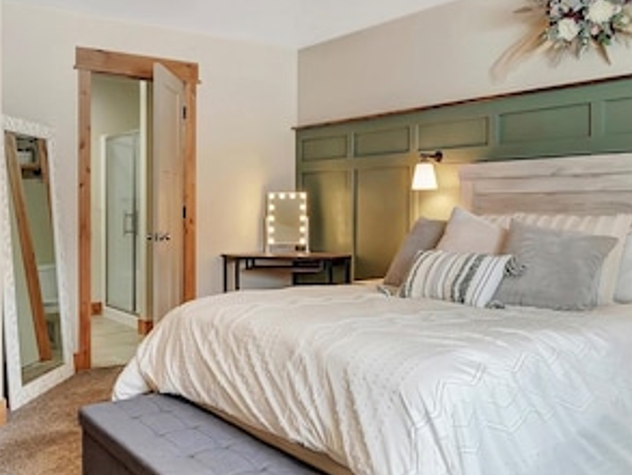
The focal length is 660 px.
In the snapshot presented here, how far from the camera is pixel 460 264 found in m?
3.02

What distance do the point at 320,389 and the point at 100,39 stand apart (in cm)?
373

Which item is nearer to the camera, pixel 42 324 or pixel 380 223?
pixel 42 324

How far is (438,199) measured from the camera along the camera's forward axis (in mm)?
4538

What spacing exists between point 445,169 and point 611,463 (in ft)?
8.63

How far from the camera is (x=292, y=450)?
206 cm

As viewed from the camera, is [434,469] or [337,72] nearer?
[434,469]

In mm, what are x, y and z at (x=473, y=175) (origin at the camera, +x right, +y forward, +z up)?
(964, 4161, 381)

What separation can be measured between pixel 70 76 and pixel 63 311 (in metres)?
1.65

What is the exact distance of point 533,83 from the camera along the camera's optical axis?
3998mm

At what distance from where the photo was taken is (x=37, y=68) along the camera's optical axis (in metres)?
4.45

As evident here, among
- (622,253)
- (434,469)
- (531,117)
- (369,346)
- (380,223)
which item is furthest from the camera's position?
(380,223)

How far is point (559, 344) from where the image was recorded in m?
2.06

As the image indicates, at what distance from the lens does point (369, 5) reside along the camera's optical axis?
178 inches

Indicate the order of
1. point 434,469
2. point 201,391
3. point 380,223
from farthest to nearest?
point 380,223 > point 201,391 > point 434,469

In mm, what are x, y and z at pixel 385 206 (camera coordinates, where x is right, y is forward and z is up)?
(504, 4974, 233)

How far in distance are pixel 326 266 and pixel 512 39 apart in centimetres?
217

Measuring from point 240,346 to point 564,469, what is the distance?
1.06 metres

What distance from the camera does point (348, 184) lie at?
5.25 metres

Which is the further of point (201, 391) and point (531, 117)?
point (531, 117)

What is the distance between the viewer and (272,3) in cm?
445

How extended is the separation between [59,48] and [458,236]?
304 centimetres

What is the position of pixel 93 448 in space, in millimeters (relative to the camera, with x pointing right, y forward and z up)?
(-801, 2353, -755)
